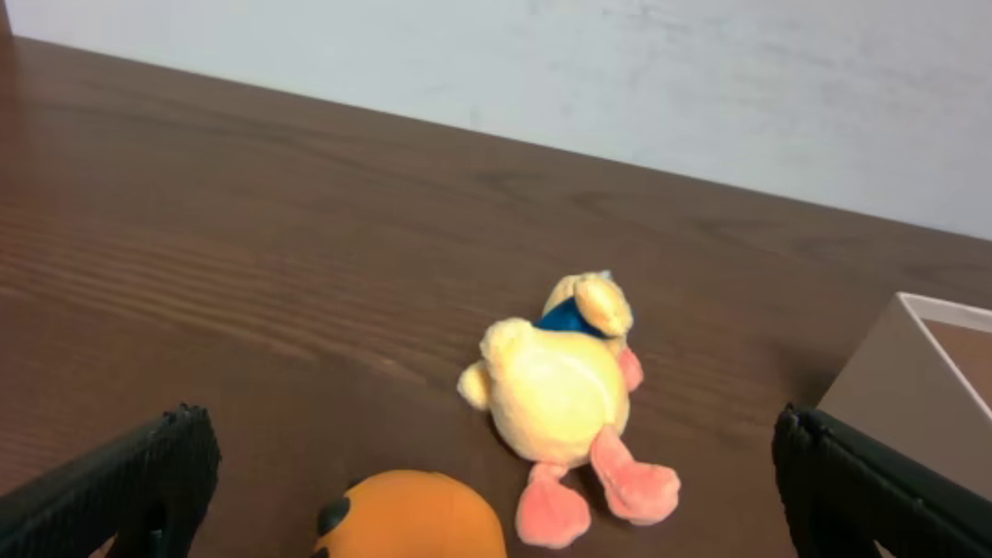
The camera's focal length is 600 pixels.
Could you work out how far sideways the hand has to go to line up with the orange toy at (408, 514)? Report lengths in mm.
Left by 26 mm.
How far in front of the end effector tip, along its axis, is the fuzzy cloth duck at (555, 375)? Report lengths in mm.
136 mm.
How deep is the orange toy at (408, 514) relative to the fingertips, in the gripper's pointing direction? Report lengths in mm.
61 mm.
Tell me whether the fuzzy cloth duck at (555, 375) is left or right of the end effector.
Right.
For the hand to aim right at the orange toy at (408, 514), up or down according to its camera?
Down.
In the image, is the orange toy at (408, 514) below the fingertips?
Yes.
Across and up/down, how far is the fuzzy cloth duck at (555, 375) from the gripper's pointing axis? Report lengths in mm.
Right by 29 mm; down by 101 mm.
